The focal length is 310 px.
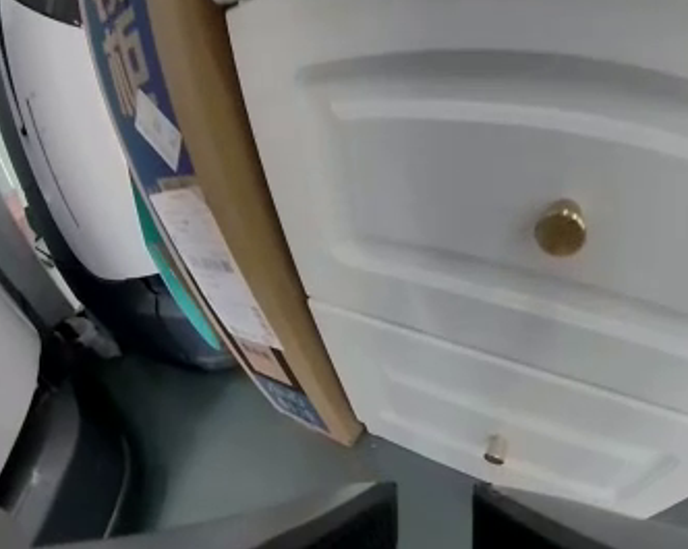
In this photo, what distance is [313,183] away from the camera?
0.653 ft

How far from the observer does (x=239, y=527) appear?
7.0 cm

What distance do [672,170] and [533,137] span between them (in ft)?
0.184

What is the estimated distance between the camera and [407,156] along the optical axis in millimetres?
150

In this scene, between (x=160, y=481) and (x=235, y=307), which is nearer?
(x=235, y=307)

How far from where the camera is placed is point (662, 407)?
0.116m

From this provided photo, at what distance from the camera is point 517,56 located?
0.319 feet

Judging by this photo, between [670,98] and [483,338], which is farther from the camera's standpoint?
[483,338]

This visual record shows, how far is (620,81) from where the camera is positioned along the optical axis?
7.7 cm

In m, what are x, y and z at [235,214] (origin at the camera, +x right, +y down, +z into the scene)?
(-0.080, -0.045, 0.240)

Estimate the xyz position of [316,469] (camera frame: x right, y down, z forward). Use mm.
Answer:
(-57, 295, 437)

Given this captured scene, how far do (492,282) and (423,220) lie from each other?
5.0 cm

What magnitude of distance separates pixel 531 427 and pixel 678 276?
0.565ft

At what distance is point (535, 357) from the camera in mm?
162

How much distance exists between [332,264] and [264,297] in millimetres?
88

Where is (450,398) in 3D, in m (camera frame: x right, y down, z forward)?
(0.089, 0.107, 0.245)

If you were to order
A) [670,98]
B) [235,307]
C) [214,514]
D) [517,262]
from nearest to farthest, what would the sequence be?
[670,98], [517,262], [235,307], [214,514]

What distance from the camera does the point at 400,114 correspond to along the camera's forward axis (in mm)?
141

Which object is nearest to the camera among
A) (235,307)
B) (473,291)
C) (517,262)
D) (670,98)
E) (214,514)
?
(670,98)

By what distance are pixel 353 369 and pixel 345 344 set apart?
0.039 m

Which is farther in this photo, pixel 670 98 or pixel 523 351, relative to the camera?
pixel 523 351

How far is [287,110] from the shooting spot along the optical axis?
0.590 feet

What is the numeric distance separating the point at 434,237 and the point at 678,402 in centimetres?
18.0
